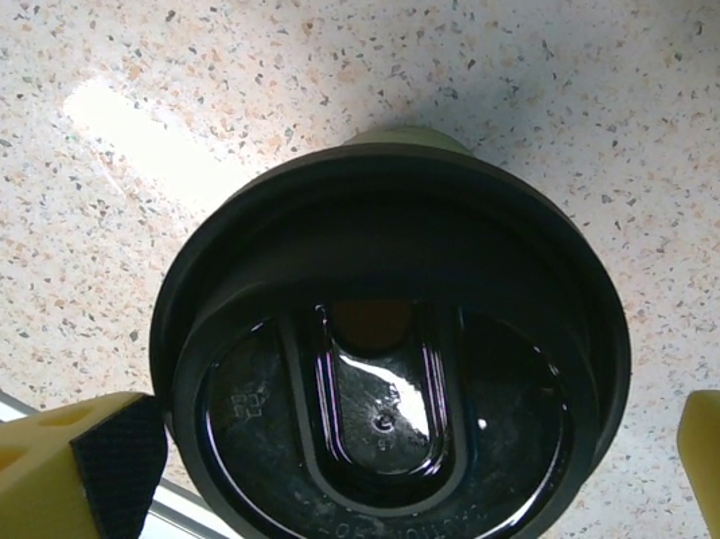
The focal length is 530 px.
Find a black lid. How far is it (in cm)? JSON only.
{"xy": [389, 350], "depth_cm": 8.7}
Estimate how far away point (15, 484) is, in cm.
6.2
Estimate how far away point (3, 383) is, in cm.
23.3
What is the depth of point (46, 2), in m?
0.178
